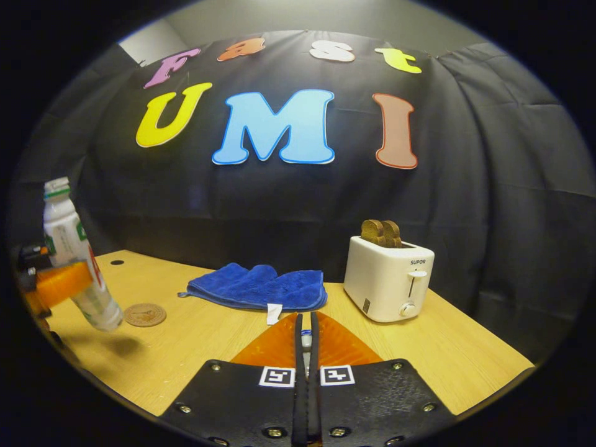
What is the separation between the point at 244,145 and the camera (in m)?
0.528

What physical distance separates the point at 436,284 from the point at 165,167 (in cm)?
99.7

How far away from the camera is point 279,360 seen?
0.074 metres

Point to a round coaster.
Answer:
(144, 315)

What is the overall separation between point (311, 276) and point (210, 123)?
2.054ft

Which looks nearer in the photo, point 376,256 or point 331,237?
point 376,256

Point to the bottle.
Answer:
[67,234]

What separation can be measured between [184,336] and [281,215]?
41.8 centimetres

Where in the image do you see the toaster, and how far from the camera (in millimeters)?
(388, 278), 302 millimeters

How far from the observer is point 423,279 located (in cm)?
29.1

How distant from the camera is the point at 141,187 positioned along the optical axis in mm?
554

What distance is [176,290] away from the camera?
39.7 centimetres

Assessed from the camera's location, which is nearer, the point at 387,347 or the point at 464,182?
the point at 387,347

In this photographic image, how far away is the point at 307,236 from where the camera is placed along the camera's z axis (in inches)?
21.60

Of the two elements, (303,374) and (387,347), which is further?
(387,347)

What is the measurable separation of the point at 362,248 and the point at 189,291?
16.24 inches

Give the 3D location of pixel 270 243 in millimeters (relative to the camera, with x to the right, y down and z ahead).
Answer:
(-79, 63, 559)

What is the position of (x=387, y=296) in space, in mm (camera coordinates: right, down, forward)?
(157, 145, 300)

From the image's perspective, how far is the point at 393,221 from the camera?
20.99 inches

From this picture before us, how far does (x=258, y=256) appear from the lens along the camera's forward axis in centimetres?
56.7

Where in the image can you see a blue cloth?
(259, 287)
